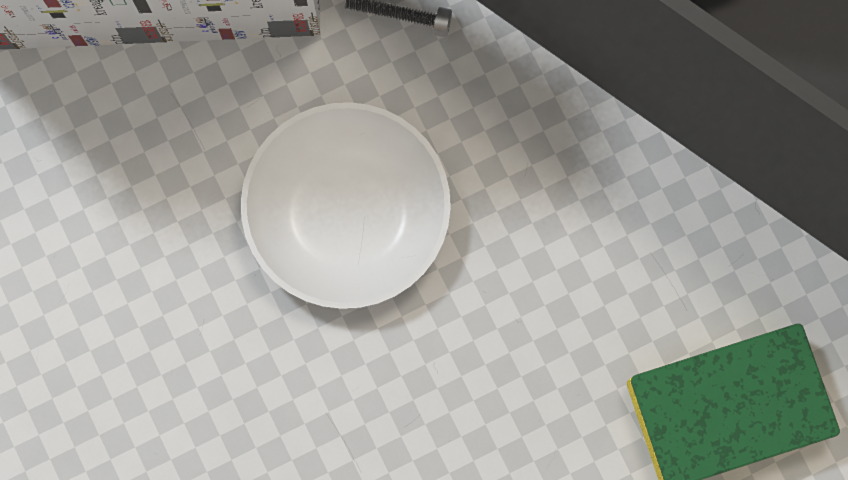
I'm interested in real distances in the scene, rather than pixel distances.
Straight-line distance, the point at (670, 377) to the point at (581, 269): 3.0 inches.
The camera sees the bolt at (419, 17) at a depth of 35.8 inches.
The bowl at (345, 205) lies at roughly 35.4 inches from the camera.
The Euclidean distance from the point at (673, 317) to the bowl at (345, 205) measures 7.0 inches.
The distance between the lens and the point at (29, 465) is 34.7 inches.
